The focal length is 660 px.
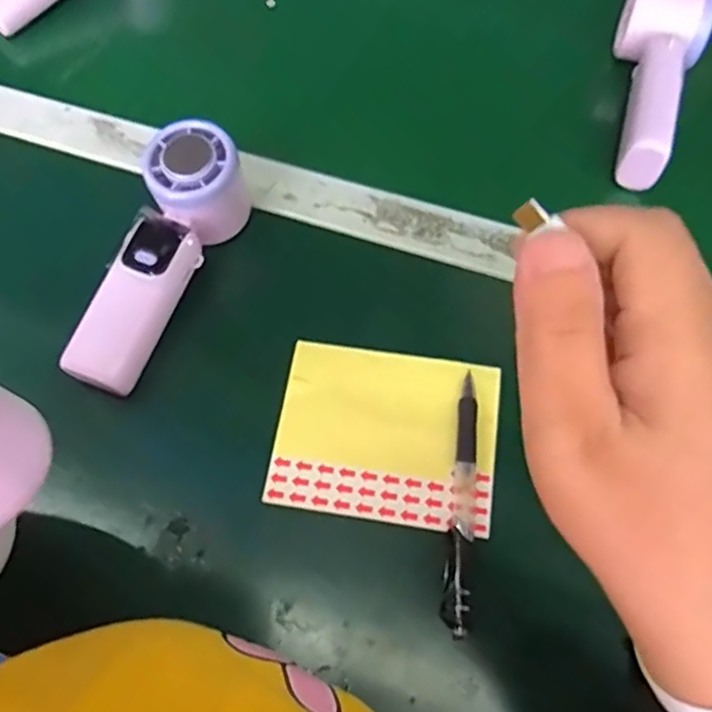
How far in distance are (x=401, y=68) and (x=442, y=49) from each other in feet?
0.13

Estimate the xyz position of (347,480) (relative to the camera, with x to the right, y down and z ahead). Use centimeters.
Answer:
(-0.5, 6.8, 35.5)

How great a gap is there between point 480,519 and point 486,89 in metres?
0.42

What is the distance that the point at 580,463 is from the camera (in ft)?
0.56

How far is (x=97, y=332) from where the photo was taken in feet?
1.21

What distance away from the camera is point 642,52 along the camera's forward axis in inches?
18.80

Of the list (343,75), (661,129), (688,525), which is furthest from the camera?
(343,75)

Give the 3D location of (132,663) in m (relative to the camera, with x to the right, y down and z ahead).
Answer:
(-0.081, 0.111, 0.229)

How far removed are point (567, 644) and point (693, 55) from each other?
0.41 m

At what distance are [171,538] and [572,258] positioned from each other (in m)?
0.26

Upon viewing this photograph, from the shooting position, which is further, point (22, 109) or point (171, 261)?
point (22, 109)

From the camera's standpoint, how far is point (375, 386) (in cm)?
37.9

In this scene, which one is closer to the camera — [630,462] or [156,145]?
[630,462]

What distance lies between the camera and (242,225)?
43.3 cm

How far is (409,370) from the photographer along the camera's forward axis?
38.1 centimetres

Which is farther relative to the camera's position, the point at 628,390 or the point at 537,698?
the point at 537,698

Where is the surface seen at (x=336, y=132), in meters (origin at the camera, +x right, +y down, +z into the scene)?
(-0.019, -0.201, 0.604)

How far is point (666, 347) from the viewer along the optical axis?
163 mm

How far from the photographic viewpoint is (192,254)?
390 millimetres

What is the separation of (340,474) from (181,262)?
15.4 centimetres

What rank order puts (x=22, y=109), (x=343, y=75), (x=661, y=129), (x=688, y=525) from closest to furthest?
(x=688, y=525) < (x=661, y=129) < (x=22, y=109) < (x=343, y=75)

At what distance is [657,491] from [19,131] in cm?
48.4

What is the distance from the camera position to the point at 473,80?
0.60 meters
